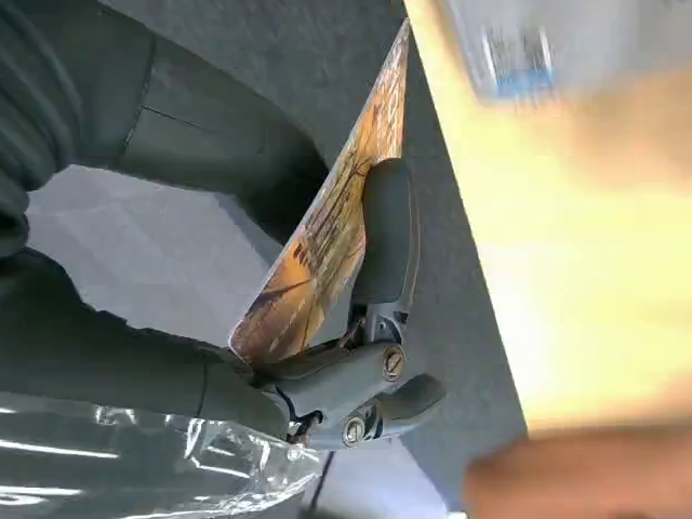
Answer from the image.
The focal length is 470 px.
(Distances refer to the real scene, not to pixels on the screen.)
1. How far do you reckon the spot at pixel (687,50) is from the spot at pixel (475,81)?
2.9 inches
2. Between the spot at pixel (668,58) and the spot at pixel (595,101), which is nearer the lens?
The spot at pixel (668,58)
3. Is it the spot at pixel (687,50) or the spot at pixel (681,422) that's farther from the camera?
The spot at pixel (681,422)
4. Estimate the distance that separates the spot at pixel (681,422) and the spot at pixel (467,44).
14.7 inches
5. What's the range from the camera to the spot at pixel (475,81)?
7.7 inches
